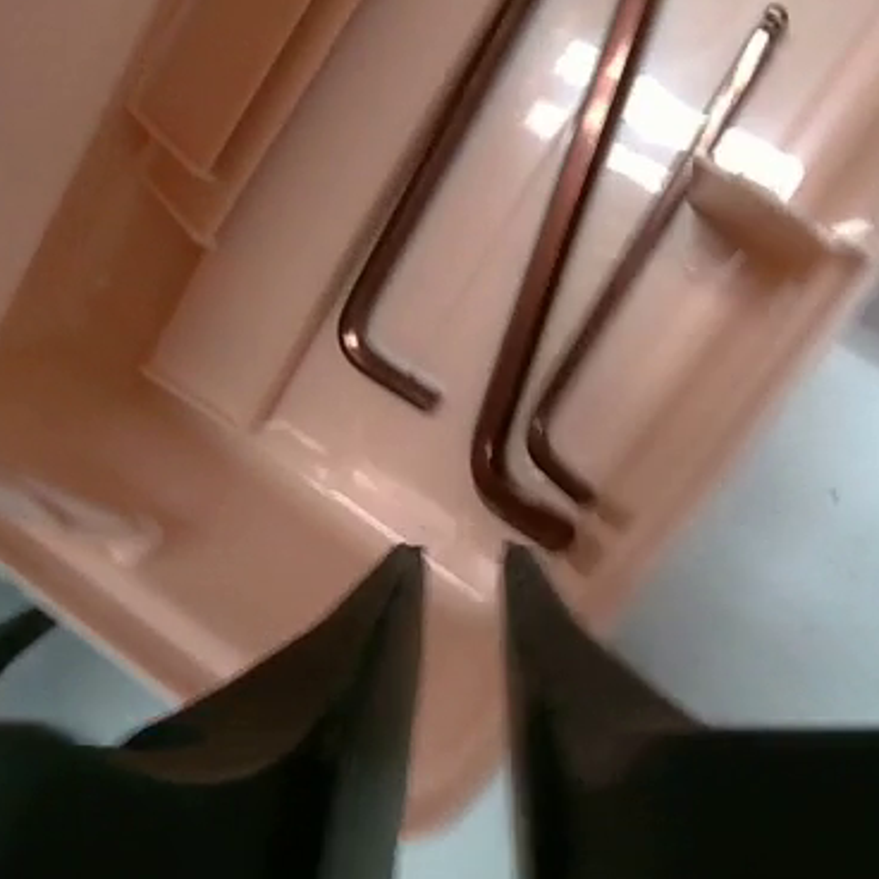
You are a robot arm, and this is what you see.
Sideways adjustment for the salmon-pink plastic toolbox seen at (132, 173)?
10.7 centimeters left
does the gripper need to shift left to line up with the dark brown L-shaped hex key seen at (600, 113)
no
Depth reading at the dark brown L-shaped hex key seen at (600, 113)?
27.0 centimeters
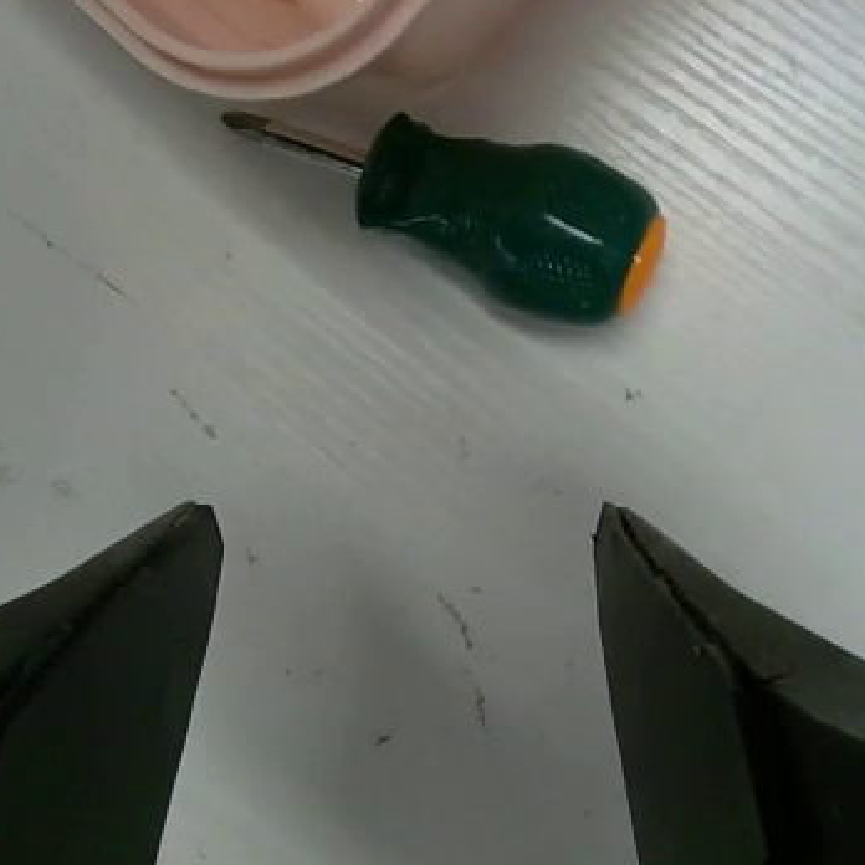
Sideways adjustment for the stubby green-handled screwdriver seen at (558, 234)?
2.7 centimeters right
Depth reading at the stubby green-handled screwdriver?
18.5 centimeters
